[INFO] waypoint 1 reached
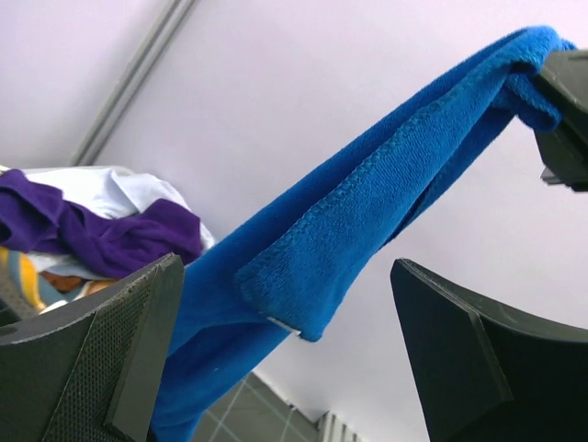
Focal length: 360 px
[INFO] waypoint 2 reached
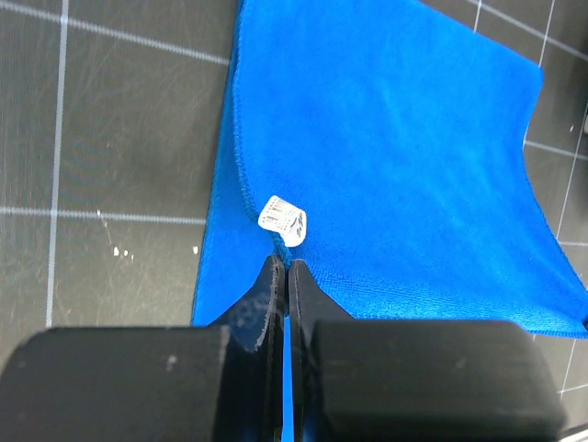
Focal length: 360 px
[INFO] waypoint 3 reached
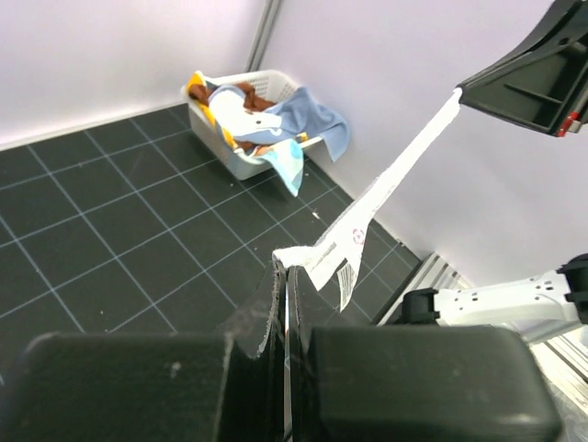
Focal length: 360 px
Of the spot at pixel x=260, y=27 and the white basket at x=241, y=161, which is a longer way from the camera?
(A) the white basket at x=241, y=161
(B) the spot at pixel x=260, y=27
B
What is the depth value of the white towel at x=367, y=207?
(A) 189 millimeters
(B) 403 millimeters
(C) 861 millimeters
A
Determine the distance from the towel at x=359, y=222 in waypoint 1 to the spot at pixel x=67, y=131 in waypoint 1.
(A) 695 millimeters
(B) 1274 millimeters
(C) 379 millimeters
A
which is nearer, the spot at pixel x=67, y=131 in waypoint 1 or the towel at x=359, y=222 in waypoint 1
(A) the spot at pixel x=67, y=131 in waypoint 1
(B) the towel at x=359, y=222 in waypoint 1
B
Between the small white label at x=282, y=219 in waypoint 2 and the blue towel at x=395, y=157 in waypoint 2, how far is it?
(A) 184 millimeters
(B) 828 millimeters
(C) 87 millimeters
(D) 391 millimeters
A
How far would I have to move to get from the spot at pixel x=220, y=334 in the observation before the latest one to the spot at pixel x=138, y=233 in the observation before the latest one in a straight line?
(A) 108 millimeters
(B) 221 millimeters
B
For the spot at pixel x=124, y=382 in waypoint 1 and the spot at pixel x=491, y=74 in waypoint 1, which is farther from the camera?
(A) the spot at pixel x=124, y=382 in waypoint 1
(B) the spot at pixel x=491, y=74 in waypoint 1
B
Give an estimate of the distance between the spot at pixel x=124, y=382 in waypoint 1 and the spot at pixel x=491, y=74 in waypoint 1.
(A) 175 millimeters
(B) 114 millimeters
A
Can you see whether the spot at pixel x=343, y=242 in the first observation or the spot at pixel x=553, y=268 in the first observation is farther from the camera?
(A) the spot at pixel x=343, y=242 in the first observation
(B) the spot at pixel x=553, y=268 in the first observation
B
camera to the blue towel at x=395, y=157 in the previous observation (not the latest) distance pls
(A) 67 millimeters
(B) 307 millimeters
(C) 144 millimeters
B
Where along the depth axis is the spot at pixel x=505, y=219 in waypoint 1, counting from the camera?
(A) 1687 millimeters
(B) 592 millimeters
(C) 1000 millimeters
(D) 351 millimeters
B
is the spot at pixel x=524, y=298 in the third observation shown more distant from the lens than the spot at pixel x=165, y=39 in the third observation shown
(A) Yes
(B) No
B
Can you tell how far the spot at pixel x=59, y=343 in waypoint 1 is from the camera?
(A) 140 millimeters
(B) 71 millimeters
B
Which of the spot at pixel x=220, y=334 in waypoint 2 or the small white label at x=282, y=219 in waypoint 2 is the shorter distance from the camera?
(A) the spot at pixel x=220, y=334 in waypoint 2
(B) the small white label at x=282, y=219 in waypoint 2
A
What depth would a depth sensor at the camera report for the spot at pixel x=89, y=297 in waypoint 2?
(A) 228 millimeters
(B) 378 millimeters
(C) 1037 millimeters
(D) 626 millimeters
A
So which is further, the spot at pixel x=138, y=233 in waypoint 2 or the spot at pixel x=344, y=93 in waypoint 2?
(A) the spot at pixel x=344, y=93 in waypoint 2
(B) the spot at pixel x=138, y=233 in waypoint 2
A
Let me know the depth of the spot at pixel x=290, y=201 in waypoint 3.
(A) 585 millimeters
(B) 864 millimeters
B
